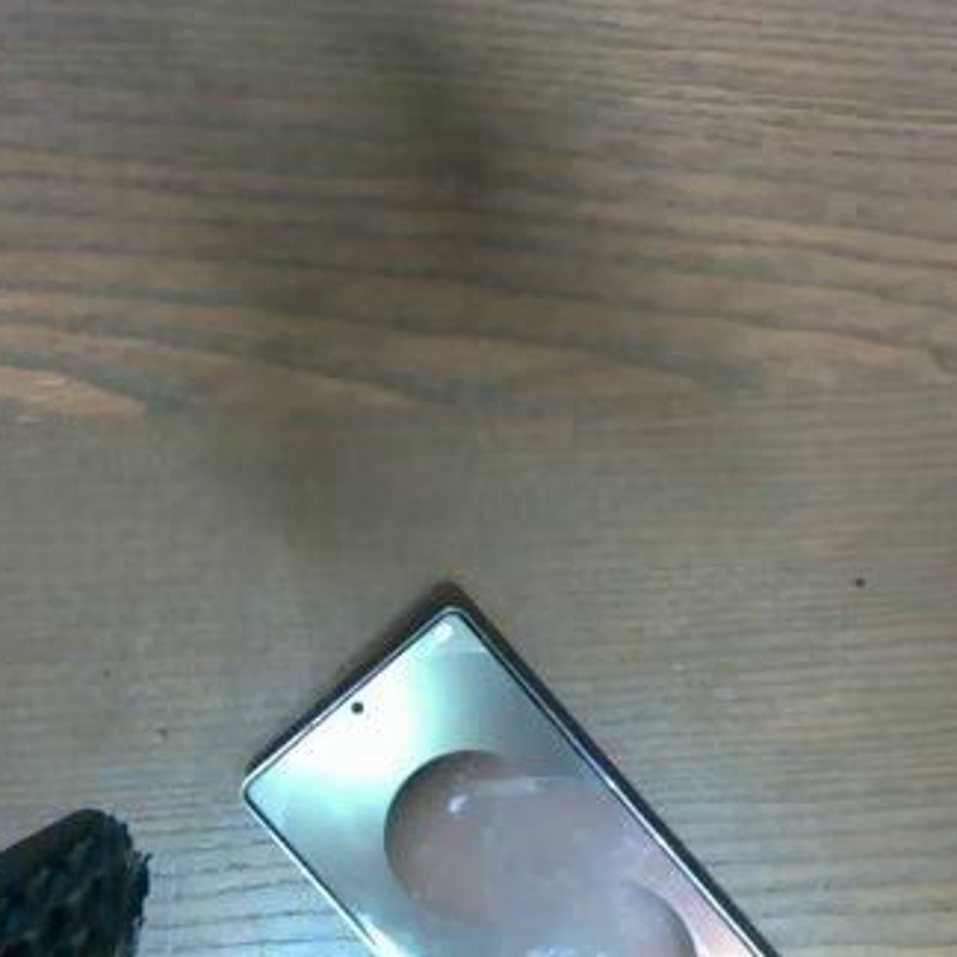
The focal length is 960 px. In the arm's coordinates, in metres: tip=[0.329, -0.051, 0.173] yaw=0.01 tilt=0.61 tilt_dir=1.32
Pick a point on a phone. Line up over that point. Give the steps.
Phone: pixel (438, 796)
Where the gripper would land: (464, 737)
Gap right in the picture ≈ -0.006 m
Gap up in the picture ≈ -0.016 m
Picture right, in the arm's axes = (cos(yaw), sin(yaw)) = (cos(0.01), sin(0.01)) = (1.000, 0.010)
Picture up, in the arm's axes = (-sin(yaw), cos(yaw)) = (-0.010, 1.000)
Move = gap right · picture right + gap up · picture up = -0.006 · (1.000, 0.010) + (-0.016) · (-0.010, 1.000) = (-0.006, -0.016) m
Goal = tip + move = (0.329, -0.051) + (-0.006, -0.016) = (0.323, -0.067) m
Length of the move = √((-0.006)² + (-0.016)²) = 0.017 m
Lined up to begin with (within 0.02 m)? 0.017 < 0.02, so yes
